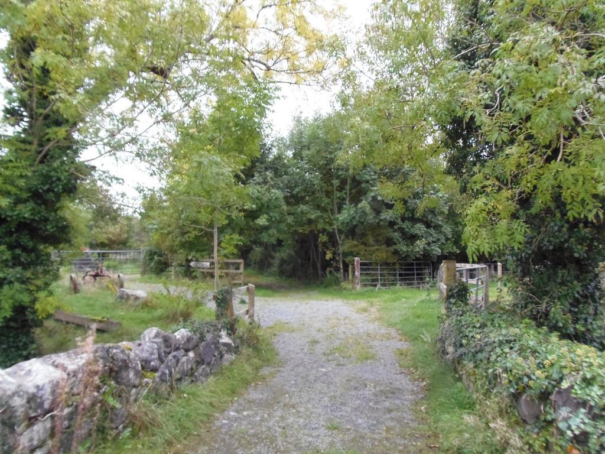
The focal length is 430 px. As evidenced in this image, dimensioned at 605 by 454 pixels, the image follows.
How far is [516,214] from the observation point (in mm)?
5980

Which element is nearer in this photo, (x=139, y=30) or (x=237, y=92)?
(x=139, y=30)

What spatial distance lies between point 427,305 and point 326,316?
288 cm

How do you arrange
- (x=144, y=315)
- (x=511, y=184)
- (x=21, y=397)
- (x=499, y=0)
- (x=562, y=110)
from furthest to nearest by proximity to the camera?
(x=144, y=315) → (x=511, y=184) → (x=499, y=0) → (x=562, y=110) → (x=21, y=397)

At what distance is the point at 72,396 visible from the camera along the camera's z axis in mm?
3301

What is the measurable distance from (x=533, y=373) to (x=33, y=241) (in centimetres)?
641

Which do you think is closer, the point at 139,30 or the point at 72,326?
the point at 139,30

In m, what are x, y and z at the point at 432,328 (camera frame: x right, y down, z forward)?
(2.61, 2.05, 8.62)

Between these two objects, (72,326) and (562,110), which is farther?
(72,326)

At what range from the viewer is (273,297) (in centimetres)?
1574

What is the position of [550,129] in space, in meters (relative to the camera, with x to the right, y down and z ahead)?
(2.39, -0.93, 4.12)

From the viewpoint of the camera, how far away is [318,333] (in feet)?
30.3

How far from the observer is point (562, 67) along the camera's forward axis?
164 inches

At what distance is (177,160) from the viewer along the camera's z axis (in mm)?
6879

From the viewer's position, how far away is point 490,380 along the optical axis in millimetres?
3990

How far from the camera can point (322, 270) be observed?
21.7m

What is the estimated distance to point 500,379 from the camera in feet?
12.3

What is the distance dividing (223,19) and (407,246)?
13075 millimetres

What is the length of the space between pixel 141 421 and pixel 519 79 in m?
4.90

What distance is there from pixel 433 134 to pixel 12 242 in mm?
6932

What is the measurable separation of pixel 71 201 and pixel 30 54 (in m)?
2.12

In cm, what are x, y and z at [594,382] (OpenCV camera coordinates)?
(190, 101, 279)

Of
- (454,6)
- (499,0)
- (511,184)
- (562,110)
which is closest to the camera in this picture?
(562,110)
